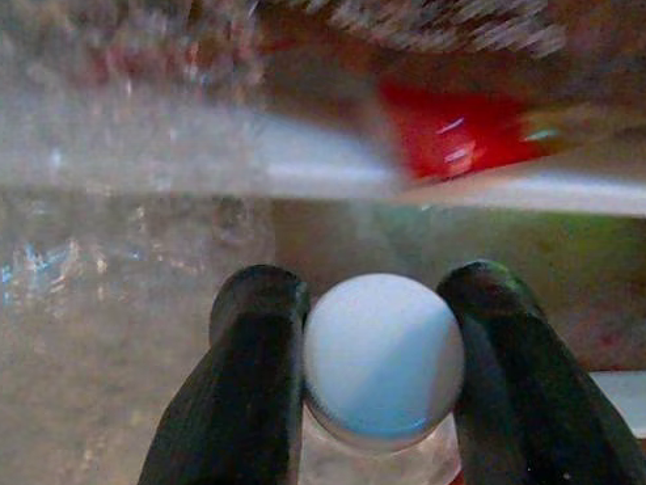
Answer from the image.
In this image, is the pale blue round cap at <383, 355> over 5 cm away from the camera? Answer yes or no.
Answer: yes
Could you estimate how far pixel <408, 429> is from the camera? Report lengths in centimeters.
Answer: about 7.5 cm
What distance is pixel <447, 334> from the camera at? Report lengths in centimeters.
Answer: about 8.2 cm
